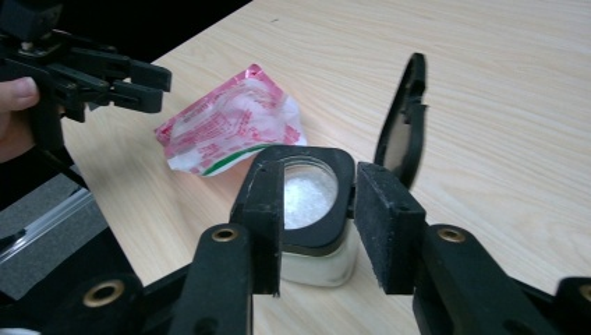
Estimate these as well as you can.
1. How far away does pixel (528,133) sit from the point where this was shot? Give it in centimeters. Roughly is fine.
28
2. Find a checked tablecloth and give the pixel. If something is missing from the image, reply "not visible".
not visible
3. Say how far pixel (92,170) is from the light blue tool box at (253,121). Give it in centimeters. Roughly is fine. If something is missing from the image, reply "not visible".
not visible
